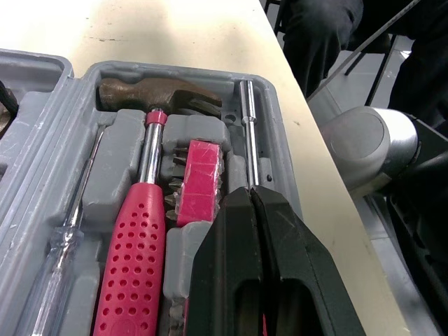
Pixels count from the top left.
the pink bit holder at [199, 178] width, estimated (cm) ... 2
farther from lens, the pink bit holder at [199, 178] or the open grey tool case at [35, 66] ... open grey tool case
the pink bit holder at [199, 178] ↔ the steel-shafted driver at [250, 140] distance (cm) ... 4
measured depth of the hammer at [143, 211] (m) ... 0.12
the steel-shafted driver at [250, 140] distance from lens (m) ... 0.15
